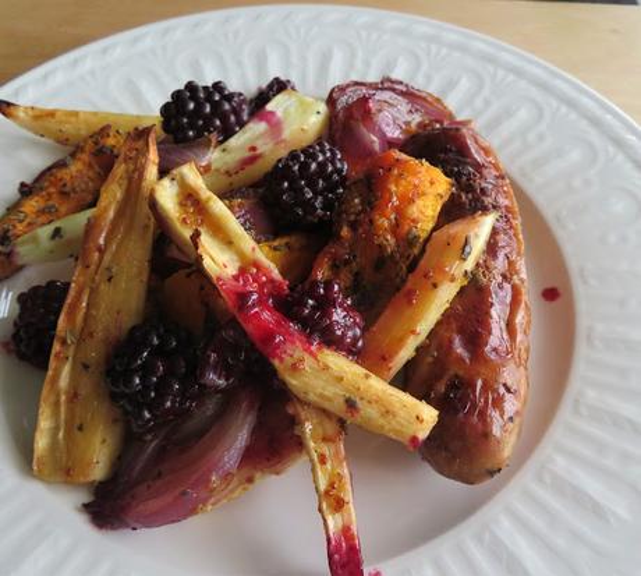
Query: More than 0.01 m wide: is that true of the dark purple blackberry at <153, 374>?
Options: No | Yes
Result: Yes
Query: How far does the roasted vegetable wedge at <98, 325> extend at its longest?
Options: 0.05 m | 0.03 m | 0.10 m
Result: 0.10 m
